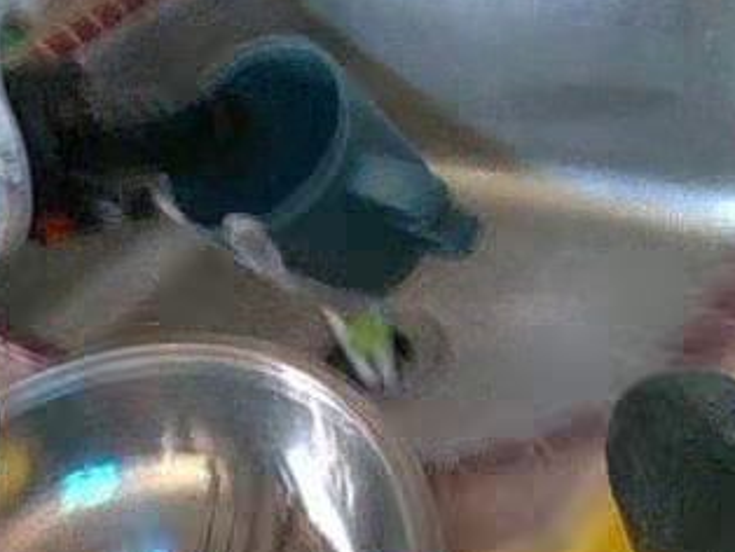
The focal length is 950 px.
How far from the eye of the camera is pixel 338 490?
0.642 feet

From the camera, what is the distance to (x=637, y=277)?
48.5 cm

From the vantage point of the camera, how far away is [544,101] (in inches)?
20.25

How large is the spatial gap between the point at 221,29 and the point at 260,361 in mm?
401

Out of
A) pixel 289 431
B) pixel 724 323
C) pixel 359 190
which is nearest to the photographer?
pixel 289 431

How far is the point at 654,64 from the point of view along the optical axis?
46.4 cm

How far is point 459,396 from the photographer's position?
458mm

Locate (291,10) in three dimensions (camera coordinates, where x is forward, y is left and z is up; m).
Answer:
(0.571, 0.047, 0.157)

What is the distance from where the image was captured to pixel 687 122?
1.545 feet

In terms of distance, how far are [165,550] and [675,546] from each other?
146 mm

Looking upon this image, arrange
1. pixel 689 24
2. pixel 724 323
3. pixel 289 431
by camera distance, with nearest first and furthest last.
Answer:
pixel 289 431, pixel 724 323, pixel 689 24

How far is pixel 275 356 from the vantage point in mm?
218

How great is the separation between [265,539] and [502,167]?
15.05 inches

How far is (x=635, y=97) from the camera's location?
48.1 centimetres

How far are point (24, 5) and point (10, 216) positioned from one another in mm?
64

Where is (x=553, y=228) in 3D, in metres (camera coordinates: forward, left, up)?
(0.530, -0.098, 0.025)

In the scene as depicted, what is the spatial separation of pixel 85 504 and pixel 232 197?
15.5 centimetres

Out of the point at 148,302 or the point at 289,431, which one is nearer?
the point at 289,431

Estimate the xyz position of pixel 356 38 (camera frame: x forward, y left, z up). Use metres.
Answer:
(0.562, 0.008, 0.136)

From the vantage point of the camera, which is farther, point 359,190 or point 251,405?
point 359,190

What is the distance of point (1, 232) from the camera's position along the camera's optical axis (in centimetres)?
27.8

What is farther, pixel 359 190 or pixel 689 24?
pixel 689 24

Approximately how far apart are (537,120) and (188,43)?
0.211 meters
